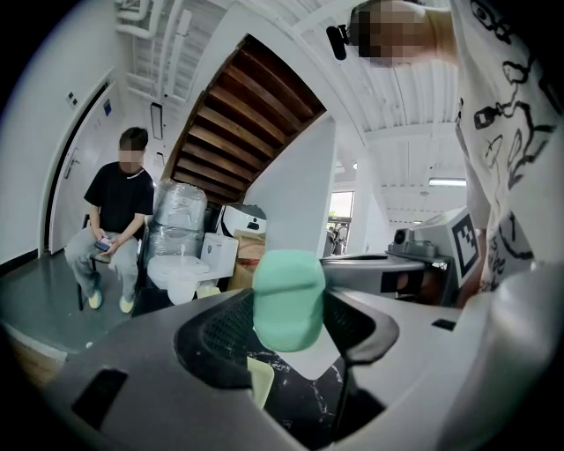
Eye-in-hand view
soap position in the image = <288, 299>
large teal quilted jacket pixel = No large teal quilted jacket in view.
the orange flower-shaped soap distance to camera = Not in the image.
depth separation the point at <162, 200> to the point at <213, 166> = 0.89 m.
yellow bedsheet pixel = Can't see any yellow bedsheet.
